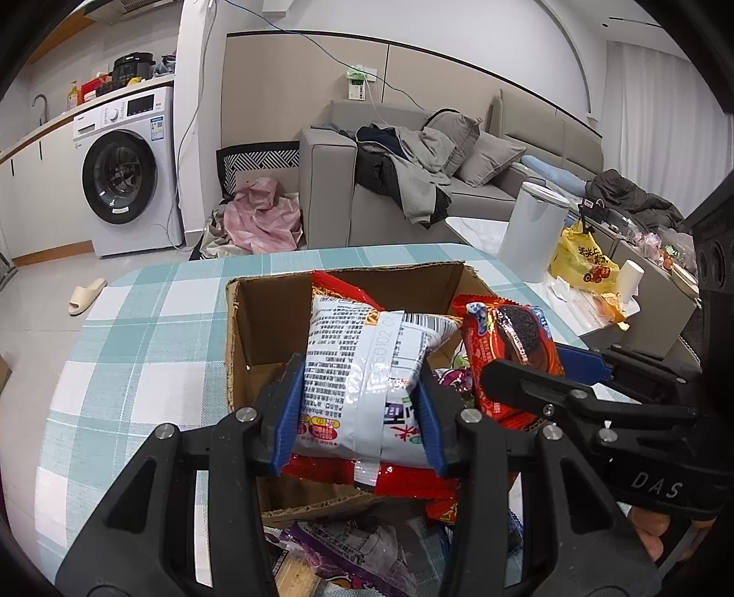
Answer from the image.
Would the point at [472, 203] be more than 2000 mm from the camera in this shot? No
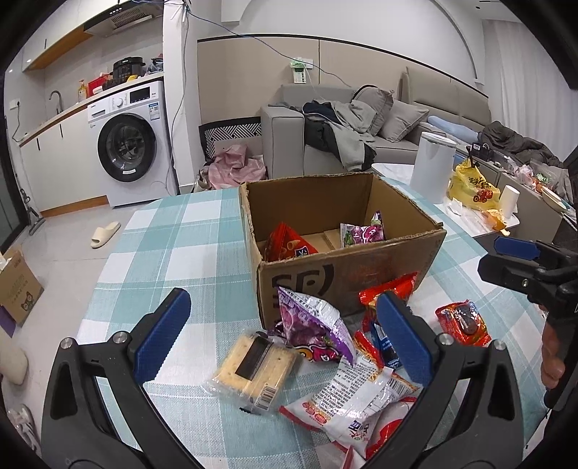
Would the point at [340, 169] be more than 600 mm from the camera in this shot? Yes
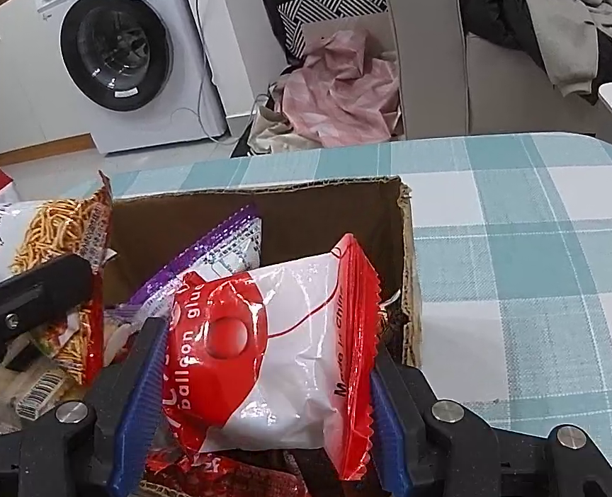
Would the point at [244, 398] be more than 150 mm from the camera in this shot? No
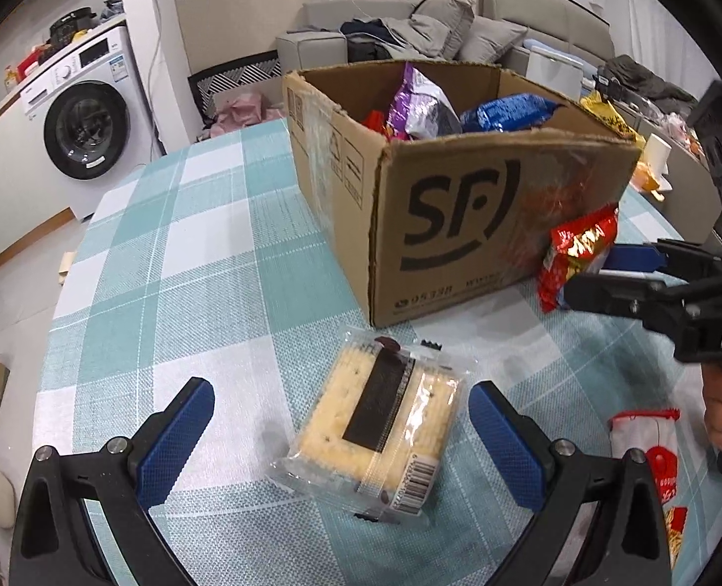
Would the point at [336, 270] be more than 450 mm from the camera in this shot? No
